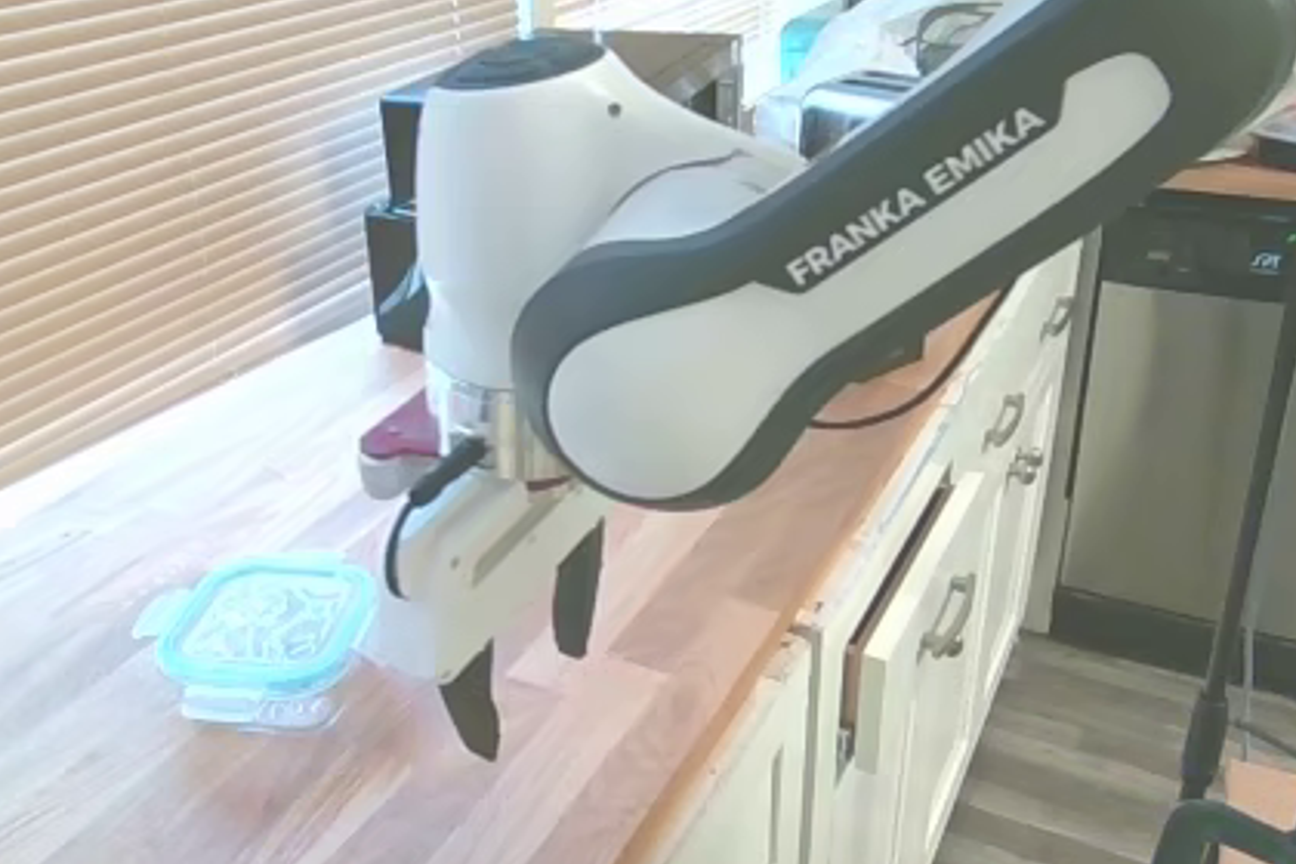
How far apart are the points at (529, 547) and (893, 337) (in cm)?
25.1
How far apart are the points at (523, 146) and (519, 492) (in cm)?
16.4
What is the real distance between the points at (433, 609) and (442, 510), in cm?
4.2
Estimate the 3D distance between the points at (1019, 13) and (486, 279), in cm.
22.2
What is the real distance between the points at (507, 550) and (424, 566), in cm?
5.8
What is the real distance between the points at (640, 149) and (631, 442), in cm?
13.1
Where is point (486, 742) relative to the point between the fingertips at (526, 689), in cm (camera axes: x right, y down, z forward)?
-1.9, 1.7, -4.3
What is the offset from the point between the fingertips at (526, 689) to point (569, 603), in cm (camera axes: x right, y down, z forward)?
2.4, -4.6, 1.0
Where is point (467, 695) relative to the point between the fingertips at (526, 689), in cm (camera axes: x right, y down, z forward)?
-2.7, -1.2, -6.4
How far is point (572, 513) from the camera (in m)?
0.606
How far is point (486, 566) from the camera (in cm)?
54.3
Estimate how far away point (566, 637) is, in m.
0.691
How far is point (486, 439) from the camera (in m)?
0.529
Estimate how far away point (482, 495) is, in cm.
53.0
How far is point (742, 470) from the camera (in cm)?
40.0
